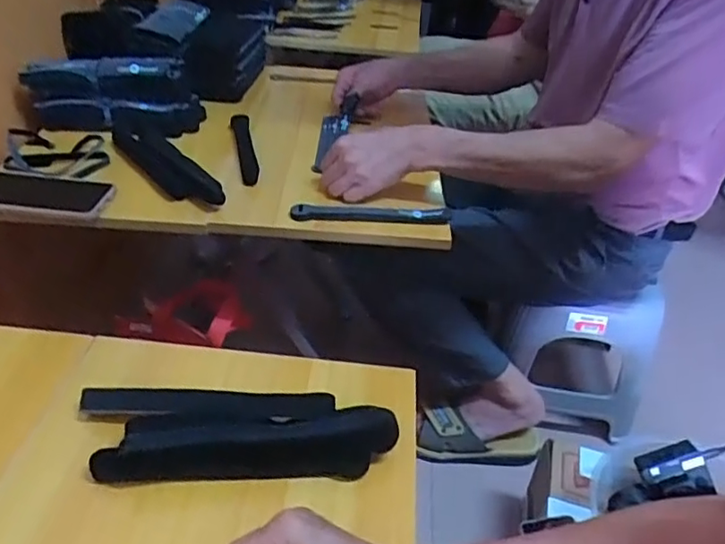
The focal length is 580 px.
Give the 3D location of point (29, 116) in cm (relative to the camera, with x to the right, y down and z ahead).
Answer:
(-49.1, -22.9, 85.0)

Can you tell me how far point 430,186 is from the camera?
80.8 centimetres

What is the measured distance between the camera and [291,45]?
53.24 inches

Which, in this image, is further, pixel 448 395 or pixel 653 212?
pixel 448 395

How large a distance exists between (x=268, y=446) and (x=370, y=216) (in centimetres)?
37.7

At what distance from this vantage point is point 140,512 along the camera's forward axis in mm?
407

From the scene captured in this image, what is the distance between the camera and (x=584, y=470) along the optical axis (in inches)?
32.95

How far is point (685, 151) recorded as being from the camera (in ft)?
2.530

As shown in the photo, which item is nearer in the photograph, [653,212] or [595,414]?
[653,212]

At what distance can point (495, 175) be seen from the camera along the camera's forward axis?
0.737 meters

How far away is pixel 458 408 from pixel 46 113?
818mm

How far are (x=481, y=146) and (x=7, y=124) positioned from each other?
0.667 metres

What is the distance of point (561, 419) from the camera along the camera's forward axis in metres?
1.105

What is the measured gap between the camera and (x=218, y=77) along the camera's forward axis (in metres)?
0.982

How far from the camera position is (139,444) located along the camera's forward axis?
1.327ft

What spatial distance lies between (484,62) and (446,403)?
58.8cm

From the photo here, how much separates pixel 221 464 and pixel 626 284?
0.719 m

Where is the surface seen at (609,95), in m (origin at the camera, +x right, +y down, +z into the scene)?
(0.295, -0.210, 0.688)

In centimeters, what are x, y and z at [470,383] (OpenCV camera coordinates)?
(18.4, 19.0, 98.6)

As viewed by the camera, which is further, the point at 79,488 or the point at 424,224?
the point at 424,224

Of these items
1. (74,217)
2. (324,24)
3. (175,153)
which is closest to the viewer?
(74,217)

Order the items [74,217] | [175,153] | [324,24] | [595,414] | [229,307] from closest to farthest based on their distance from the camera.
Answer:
[74,217] → [175,153] → [229,307] → [595,414] → [324,24]

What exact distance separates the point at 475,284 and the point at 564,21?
42.7 centimetres
